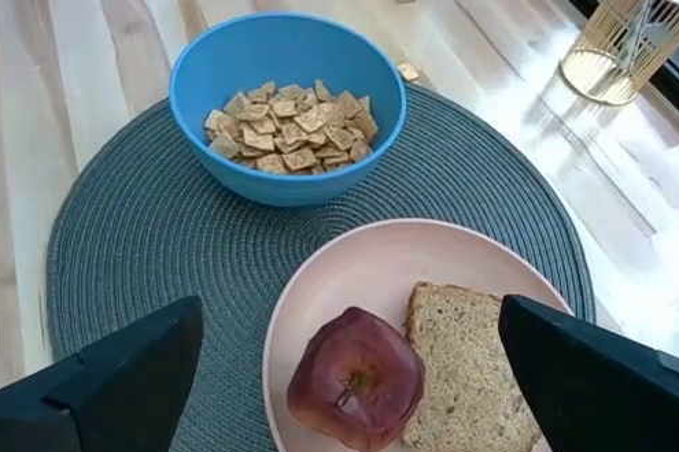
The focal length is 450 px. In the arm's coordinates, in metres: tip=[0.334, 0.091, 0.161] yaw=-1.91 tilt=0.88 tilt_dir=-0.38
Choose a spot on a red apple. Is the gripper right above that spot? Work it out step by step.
Red apple: at (354, 380)
Spot straight below the gripper: (337, 397)
Offset right in the image ≈ 0.008 m
Offset up in the image ≈ 0.008 m
Image right, in the arm's axes = (cos(yaw), sin(yaw)) = (cos(-1.91), sin(-1.91)) = (-0.333, -0.943)
Image up, in the arm's axes = (-sin(yaw), cos(yaw)) = (0.943, -0.333)
Move = offset right × image right + offset up × image up = 0.008 × (-0.333, -0.943) + 0.008 × (0.943, -0.333) = (0.005, -0.010) m
Target = tip + move = (0.334, 0.091) + (0.005, -0.010) = (0.339, 0.081) m
Distance to move = √(0.005² + (-0.010)²) = 0.011 m
Lined up (within 0.02 m)? 0.011 < 0.02, so yes
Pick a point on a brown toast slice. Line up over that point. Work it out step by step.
Brown toast slice: at (471, 373)
Spot straight below the gripper: (337, 397)
Offset right in the image ≈ 0.082 m
Offset up in the image ≈ 0.026 m
Image right, in the arm's axes = (cos(yaw), sin(yaw)) = (cos(-1.91), sin(-1.91)) = (-0.333, -0.943)
Image up, in the arm's axes = (-sin(yaw), cos(yaw)) = (0.943, -0.333)
Move = offset right × image right + offset up × image up = 0.082 × (-0.333, -0.943) + 0.026 × (0.943, -0.333) = (-0.003, -0.086) m
Target = tip + move = (0.334, 0.091) + (-0.003, -0.086) = (0.331, 0.005) m
Distance to move = √((-0.003)² + (-0.086)²) = 0.086 m
Lined up to begin with (within 0.02 m)? 0.086 ≥ 0.02, so no
